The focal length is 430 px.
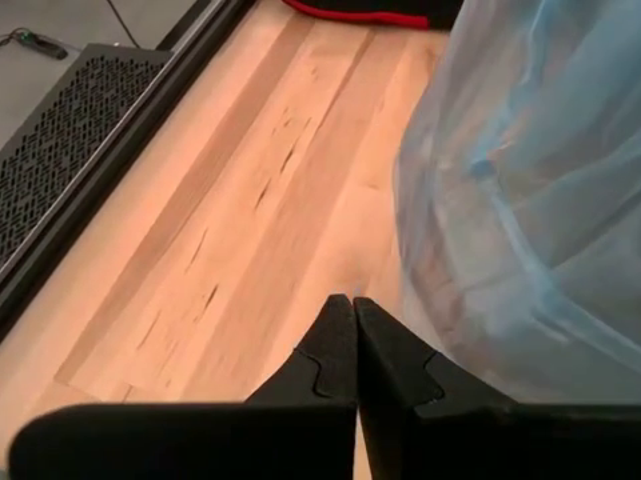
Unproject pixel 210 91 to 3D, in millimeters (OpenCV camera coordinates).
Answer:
(-107, -144, 419)

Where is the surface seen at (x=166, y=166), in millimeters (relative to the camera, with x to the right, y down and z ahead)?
(-134, -64, 374)

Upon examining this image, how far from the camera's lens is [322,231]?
32.9cm

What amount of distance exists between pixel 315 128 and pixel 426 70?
4.93 inches

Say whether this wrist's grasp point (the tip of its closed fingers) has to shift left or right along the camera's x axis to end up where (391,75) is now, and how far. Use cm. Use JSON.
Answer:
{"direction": "right", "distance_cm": 5.8}

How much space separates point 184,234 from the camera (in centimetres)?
33.7

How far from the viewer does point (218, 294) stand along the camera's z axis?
309 millimetres

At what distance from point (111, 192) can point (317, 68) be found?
8.79 inches

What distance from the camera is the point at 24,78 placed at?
172.7cm

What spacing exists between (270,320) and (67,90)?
682 mm

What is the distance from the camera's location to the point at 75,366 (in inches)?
11.38

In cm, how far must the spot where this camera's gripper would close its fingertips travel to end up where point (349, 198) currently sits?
24.0

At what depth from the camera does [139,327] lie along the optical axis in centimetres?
30.0

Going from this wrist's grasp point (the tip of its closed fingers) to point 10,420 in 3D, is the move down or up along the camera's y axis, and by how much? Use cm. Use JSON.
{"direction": "down", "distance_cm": 9.6}

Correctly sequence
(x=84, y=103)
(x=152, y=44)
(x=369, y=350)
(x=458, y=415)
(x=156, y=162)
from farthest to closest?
(x=152, y=44), (x=84, y=103), (x=156, y=162), (x=369, y=350), (x=458, y=415)

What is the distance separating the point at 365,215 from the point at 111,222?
0.204m

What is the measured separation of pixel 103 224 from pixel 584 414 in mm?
371

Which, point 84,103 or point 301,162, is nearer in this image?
point 301,162

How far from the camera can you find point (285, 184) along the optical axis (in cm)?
35.4

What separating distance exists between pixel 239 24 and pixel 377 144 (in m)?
0.228

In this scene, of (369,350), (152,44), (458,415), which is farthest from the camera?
(152,44)

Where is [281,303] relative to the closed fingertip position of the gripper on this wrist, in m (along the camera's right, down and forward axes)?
(-0.037, 0.024, 0.192)

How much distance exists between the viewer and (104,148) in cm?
36.3

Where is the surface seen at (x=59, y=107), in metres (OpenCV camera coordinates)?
(-0.440, -0.224, 0.723)

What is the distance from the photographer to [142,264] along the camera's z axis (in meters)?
0.326

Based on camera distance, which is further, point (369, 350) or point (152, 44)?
point (152, 44)

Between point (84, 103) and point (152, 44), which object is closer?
point (84, 103)
